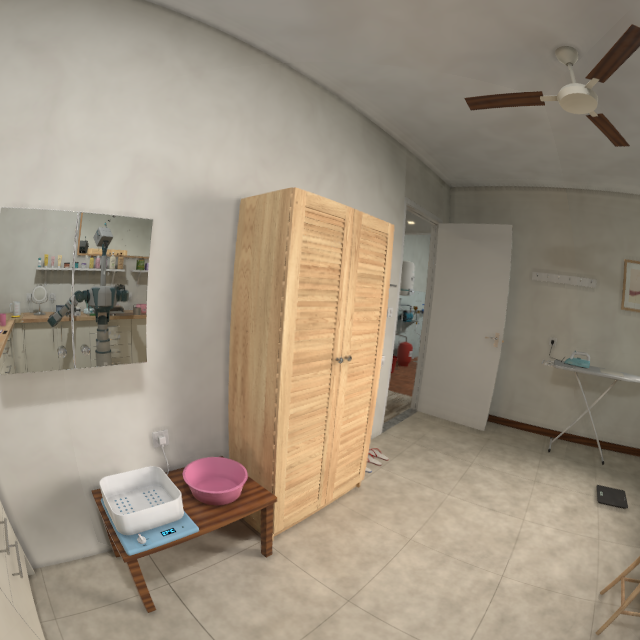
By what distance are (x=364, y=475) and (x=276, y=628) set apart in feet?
4.212

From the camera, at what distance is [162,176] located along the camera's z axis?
48.14 inches

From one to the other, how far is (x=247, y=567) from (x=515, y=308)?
3.434 m

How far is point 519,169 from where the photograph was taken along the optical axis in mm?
2594

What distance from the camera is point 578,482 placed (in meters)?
1.940

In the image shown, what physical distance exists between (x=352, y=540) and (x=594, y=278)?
3.301 m

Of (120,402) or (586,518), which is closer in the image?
(120,402)

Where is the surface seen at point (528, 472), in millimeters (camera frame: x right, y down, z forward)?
(1799, 1316, 2224)

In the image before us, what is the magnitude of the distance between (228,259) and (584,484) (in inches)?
125.79

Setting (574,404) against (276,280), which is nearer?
(276,280)

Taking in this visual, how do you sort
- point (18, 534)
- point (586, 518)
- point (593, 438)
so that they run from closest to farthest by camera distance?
point (18, 534)
point (586, 518)
point (593, 438)

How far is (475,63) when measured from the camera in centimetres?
128.8

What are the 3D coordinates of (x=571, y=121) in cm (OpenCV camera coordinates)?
(174.6, -137.8, 150.6)

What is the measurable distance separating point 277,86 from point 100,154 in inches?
43.20

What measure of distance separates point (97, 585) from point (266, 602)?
80.9 centimetres

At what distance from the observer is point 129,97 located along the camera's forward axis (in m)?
1.008

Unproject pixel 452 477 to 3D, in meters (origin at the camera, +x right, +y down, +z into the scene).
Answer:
(1.050, 1.249, 2.254)

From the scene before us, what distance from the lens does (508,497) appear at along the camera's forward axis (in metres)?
1.912

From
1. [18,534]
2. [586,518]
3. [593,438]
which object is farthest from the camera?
[593,438]

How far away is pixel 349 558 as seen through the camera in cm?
142.6

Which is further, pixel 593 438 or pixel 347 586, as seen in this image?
pixel 593 438

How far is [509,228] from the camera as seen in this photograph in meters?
2.874

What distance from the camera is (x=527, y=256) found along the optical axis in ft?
10.028
